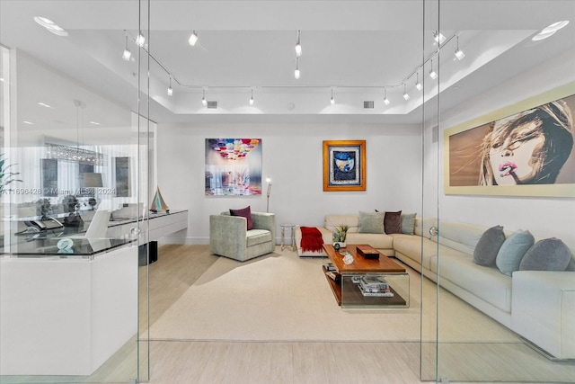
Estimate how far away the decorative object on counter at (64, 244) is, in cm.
154.5
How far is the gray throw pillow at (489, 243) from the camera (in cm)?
169.1
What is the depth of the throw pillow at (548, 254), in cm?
150.7
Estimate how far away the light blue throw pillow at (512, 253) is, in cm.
159.4
